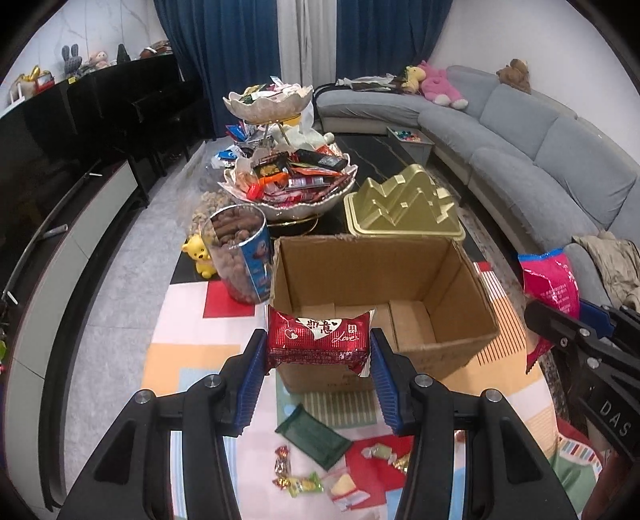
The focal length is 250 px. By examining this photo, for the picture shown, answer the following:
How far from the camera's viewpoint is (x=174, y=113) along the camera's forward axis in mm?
1406

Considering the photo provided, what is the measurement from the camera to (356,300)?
38.4cm

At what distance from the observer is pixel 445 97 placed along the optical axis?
1.494 metres

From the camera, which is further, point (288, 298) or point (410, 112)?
point (410, 112)

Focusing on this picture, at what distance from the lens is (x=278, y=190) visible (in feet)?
1.477

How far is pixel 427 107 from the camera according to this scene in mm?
1441

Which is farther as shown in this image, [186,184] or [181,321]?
[186,184]

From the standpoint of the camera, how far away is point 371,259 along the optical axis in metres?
0.310

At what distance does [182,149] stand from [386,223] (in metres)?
1.930

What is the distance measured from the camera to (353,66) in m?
1.797

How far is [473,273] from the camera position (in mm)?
254

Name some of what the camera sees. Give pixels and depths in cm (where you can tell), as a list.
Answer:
- tiered snack bowl (288,188): 43.1 cm
- pink bag (554,280)
- dark red snack packet (320,340): 10.5 cm
- gold mountain-shaped tin (404,208): 34.8 cm
- dark green packet (314,436): 26.6 cm

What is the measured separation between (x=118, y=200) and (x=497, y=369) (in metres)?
1.767

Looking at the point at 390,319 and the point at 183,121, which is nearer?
the point at 390,319

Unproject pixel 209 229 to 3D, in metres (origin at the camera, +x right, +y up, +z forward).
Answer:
(-0.167, 0.065, 0.351)

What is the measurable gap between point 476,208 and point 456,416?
155.2 centimetres

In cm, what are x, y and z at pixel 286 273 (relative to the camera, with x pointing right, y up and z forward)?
(-4.1, -0.1, 32.6)

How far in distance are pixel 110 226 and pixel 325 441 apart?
1.478 metres
